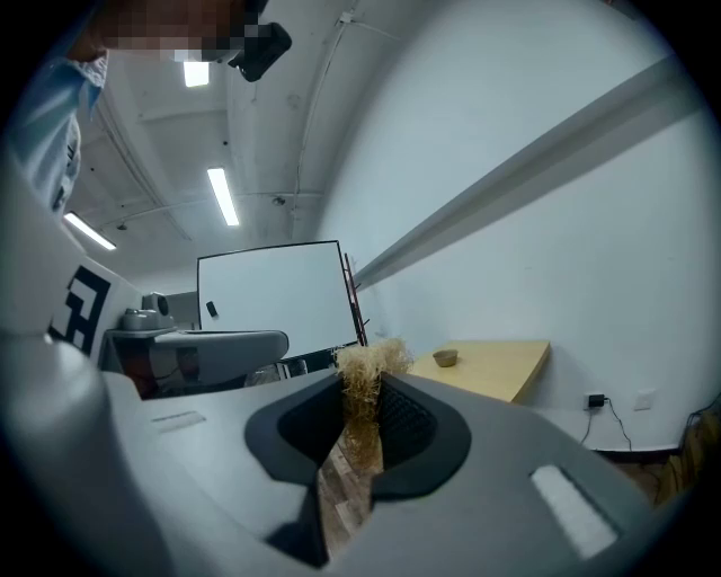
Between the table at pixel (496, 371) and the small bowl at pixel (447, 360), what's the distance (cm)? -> 20.5 centimeters.
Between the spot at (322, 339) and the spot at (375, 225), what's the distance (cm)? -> 98.7 centimeters.
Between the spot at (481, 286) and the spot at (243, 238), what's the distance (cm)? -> 435.1 centimeters.
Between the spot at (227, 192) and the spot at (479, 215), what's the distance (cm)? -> 260.6 centimeters.
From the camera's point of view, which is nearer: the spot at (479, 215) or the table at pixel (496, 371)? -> The table at pixel (496, 371).
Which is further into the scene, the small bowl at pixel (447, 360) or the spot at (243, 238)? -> The spot at (243, 238).
